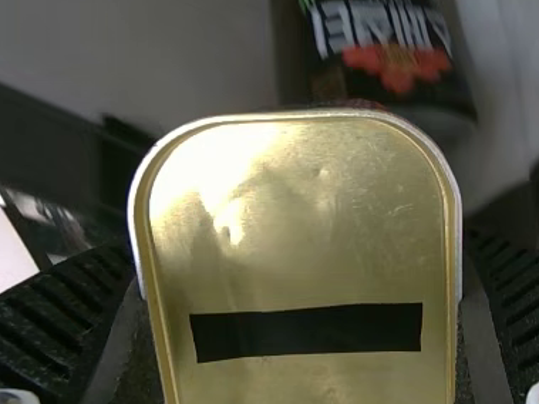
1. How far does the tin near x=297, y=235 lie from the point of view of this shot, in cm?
I'd estimate 9.4 cm.
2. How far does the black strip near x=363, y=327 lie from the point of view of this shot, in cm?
I'd estimate 9.7 cm.
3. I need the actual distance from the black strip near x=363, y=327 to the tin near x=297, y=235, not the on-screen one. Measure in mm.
Looks like 20 mm.
